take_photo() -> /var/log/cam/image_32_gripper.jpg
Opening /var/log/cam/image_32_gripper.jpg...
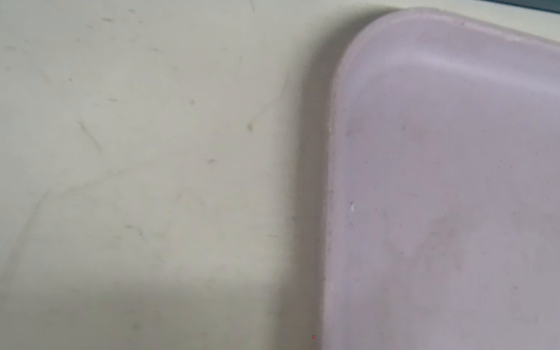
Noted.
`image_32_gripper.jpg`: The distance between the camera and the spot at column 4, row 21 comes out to 4.3 inches.
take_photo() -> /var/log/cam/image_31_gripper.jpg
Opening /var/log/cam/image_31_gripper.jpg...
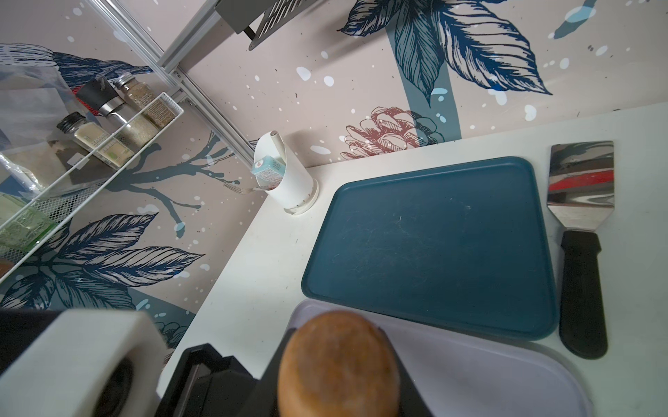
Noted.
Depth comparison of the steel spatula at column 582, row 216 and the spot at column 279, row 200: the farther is the spot at column 279, row 200.
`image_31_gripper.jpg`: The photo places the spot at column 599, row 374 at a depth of 8.7 inches.
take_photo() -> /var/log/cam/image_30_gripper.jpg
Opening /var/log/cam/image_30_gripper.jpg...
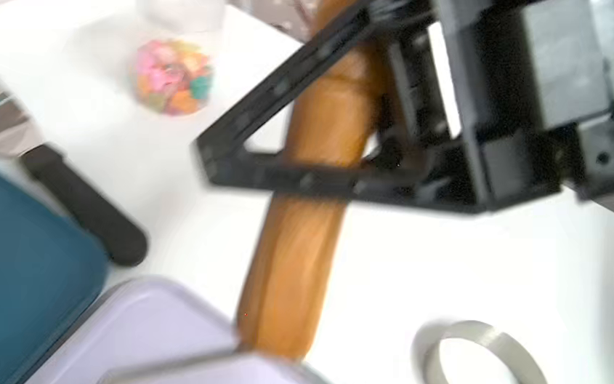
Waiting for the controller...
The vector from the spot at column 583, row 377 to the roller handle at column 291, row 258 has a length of 14.2 inches.
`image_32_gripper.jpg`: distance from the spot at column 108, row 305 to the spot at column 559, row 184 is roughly 5.0 inches
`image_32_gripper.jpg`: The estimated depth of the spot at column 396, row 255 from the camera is 4.2 inches.
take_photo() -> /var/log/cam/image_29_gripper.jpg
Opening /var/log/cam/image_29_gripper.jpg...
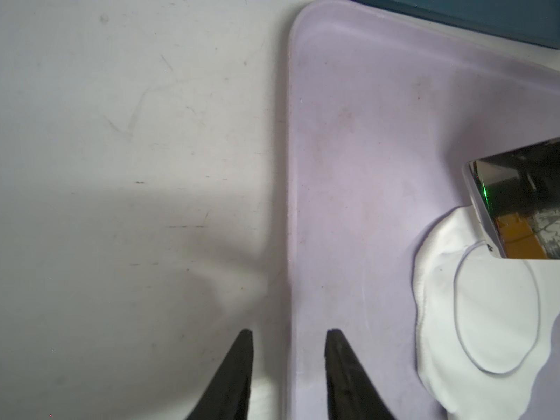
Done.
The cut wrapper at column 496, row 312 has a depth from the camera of 5.9 inches.
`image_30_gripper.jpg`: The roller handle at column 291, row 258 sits 6.1 inches from the camera.
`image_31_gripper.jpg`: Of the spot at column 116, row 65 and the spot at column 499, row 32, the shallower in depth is the spot at column 499, row 32.
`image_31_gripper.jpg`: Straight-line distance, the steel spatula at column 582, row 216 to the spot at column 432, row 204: 7.4 inches.
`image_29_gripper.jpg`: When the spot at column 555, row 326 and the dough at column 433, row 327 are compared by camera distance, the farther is the spot at column 555, row 326.
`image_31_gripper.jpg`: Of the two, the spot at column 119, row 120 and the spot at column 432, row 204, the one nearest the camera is the spot at column 432, row 204.
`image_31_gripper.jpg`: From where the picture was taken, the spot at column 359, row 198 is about 21.0 inches away.
